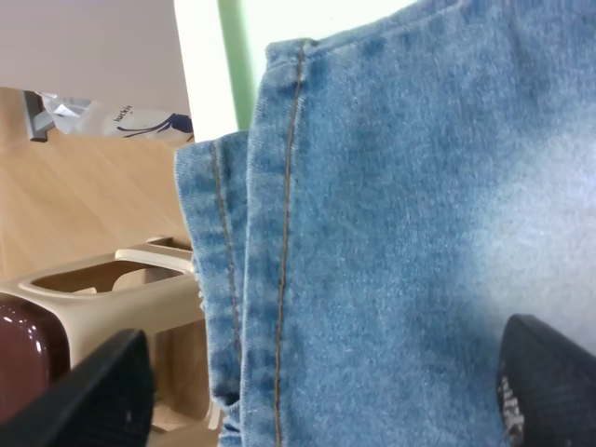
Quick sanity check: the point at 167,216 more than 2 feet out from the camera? yep
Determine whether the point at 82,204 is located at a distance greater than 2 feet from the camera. yep
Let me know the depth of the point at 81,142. Roughly 5.3 feet.
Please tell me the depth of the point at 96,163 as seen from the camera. Approximately 5.2 feet.
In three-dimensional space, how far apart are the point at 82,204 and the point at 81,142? It comes to 0.6 feet.
